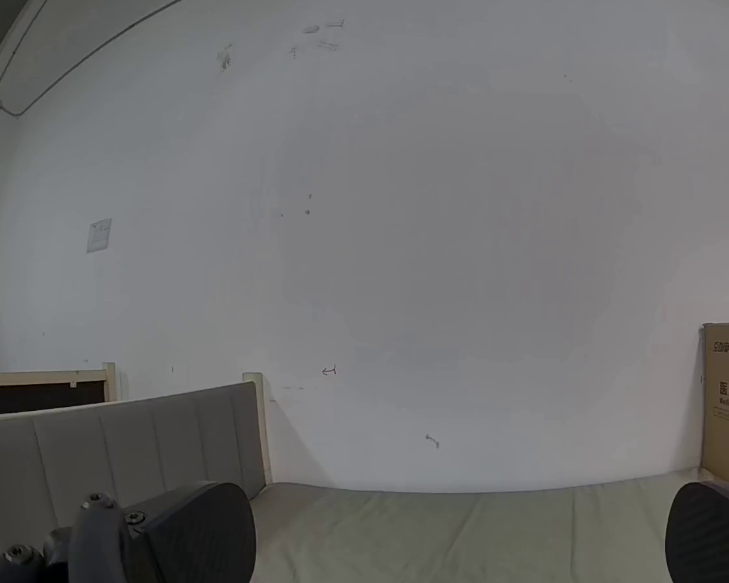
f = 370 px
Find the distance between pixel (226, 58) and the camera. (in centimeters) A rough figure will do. About 160 centimeters.
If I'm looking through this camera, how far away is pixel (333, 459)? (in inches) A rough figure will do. Its depth is about 46 inches.
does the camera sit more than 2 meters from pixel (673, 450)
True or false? False.
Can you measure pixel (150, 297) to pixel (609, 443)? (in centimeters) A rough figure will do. It comes to 188 centimeters.
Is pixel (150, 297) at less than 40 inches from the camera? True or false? False.
